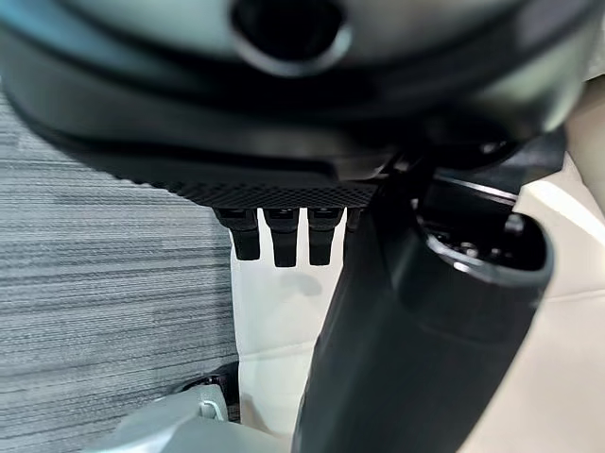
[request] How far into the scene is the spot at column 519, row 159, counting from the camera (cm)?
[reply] About 6 centimetres from the camera.
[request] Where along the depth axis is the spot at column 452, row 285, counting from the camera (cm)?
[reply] I'd say 5 centimetres.
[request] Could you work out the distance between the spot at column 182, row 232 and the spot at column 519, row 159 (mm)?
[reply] It comes to 710 millimetres.
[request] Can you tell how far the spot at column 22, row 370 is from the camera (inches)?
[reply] Roughly 21 inches from the viewpoint.
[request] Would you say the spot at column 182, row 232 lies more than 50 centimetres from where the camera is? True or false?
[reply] true
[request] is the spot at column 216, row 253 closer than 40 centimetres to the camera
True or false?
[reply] false
